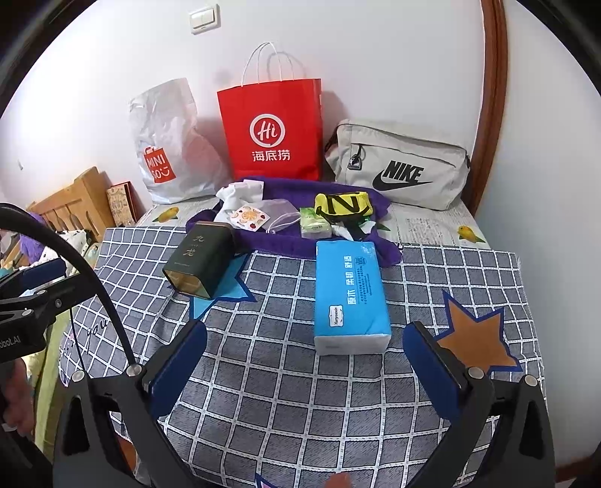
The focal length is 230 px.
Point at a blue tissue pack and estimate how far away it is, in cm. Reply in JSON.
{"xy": [351, 297], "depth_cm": 26.6}
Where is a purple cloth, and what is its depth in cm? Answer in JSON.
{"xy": [288, 243], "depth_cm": 38.5}
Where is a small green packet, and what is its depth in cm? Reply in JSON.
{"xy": [314, 224], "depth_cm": 41.3}
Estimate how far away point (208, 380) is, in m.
0.251
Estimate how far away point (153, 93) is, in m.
0.327
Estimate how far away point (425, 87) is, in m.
0.443
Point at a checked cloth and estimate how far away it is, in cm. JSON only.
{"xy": [286, 394], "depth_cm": 24.0}
